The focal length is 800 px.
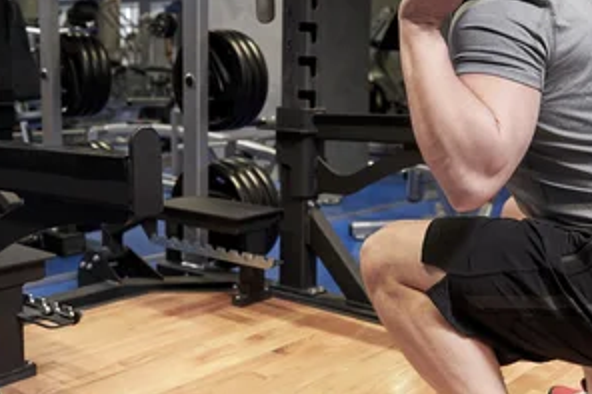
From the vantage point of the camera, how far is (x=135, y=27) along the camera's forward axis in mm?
8336

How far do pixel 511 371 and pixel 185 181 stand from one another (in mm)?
1384

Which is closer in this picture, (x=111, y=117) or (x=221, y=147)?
(x=221, y=147)

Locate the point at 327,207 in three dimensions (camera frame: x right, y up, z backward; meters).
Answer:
(0.20, -0.06, -5.16)

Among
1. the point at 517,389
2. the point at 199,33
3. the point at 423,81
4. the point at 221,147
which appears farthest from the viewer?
the point at 221,147

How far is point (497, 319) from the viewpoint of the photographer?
1.30 metres

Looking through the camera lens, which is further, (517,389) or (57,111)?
(57,111)

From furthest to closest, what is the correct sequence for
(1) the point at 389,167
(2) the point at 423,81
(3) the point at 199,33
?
(3) the point at 199,33 → (1) the point at 389,167 → (2) the point at 423,81

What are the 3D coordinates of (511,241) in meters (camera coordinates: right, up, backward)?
(0.35, -0.07, -1.29)

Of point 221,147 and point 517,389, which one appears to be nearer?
point 517,389

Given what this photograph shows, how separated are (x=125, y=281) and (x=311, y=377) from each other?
1.00m

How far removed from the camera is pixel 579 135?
1250 mm

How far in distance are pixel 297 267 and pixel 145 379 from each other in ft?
2.64

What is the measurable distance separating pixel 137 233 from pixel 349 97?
233 cm

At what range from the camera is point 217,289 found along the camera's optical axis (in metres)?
2.82

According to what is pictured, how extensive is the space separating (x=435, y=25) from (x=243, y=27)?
17.0 feet

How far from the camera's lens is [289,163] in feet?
8.74

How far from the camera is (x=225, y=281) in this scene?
2.84 meters

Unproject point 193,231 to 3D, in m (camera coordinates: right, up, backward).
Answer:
(-0.38, -0.12, -3.02)

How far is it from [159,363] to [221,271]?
88cm

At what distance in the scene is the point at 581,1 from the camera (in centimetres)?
126

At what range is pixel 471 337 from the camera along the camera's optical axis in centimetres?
133

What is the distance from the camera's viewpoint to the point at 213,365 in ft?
7.05
